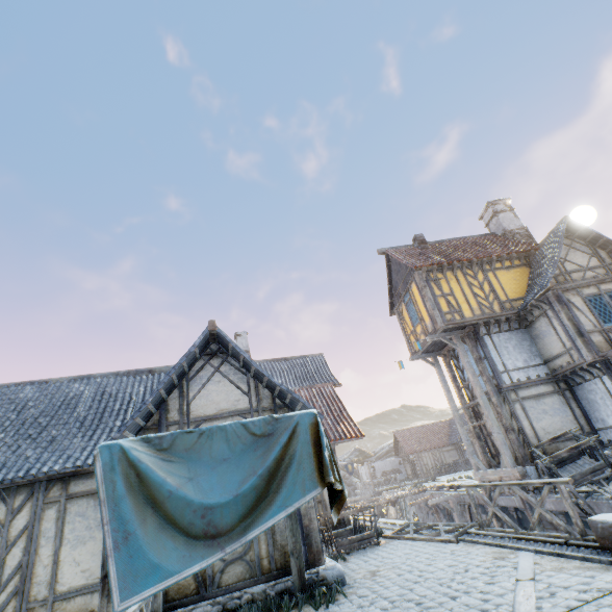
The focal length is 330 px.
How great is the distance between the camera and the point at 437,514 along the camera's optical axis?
62.2ft

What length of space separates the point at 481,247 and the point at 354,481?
44.8 m

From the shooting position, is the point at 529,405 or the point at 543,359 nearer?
the point at 529,405

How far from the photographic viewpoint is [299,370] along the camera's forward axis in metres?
21.8

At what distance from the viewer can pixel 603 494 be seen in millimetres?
8964

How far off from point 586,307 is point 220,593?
15540 millimetres

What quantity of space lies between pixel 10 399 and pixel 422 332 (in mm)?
15682

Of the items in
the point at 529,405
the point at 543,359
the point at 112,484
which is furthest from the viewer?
the point at 543,359

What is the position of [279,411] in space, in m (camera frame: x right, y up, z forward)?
(-0.72, -2.91, 9.11)

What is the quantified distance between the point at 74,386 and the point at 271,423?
26.4ft

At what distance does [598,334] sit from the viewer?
12503mm

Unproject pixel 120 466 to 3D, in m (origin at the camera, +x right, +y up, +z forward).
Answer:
(-2.48, -2.16, 4.49)

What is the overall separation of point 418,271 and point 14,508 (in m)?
15.8

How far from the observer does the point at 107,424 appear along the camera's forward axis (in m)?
8.86

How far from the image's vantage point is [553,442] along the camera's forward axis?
42.0ft

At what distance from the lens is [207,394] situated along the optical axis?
29.4ft

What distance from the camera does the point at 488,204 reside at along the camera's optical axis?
19.9 meters

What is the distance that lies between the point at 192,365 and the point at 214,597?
511 centimetres

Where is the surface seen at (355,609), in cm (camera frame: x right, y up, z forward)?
(86, -523, 564)

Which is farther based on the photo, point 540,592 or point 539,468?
point 539,468

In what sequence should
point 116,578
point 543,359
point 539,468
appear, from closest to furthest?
point 116,578, point 539,468, point 543,359

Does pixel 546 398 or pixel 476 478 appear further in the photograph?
pixel 476 478

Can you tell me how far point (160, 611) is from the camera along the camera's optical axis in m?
6.11
